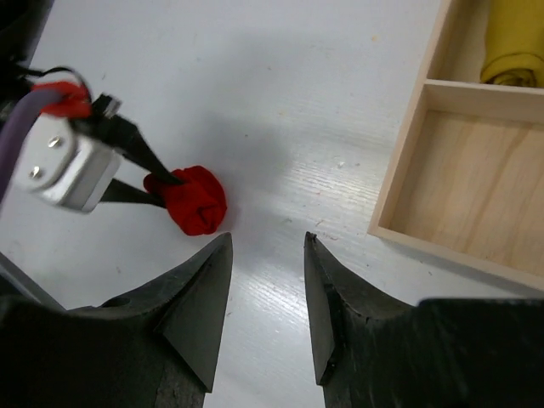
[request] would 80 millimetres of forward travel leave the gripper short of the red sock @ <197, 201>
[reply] Yes.
